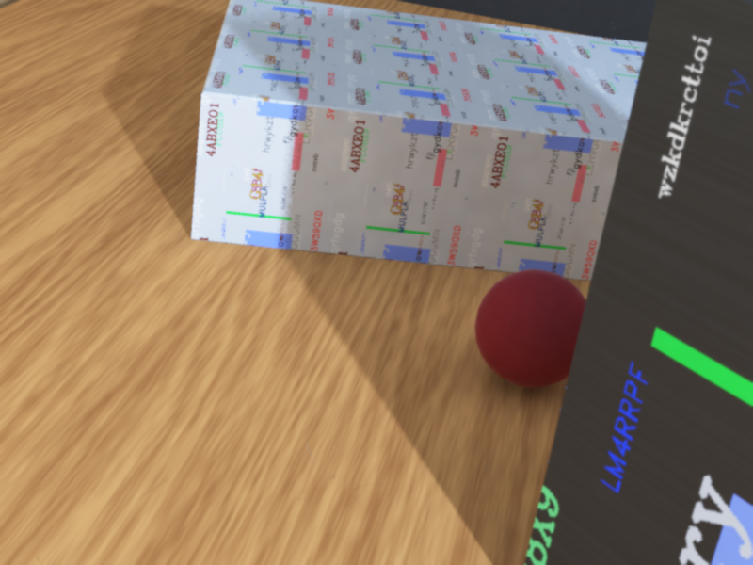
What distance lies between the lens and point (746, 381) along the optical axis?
24.6 centimetres

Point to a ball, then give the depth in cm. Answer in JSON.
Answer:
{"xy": [530, 327], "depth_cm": 39.1}

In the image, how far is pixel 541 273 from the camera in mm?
403

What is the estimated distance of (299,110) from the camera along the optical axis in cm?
46.2

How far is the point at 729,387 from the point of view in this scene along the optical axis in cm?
24.9

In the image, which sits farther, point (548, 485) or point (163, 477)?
point (163, 477)

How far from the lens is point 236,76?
1.575 ft

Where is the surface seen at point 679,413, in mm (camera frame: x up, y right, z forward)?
(-28, 65, 261)

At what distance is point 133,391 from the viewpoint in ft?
1.25

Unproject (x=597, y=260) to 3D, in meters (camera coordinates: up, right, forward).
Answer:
(0.005, 0.049, 0.272)

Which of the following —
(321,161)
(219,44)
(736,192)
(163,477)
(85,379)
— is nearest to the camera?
(736,192)

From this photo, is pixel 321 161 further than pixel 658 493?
Yes

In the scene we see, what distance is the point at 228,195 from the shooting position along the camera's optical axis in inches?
18.75

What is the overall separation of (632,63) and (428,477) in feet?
0.97

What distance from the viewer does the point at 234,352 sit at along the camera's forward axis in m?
0.41

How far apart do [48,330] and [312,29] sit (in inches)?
8.58

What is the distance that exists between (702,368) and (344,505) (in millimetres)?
125

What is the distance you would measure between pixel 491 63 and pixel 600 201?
100 mm
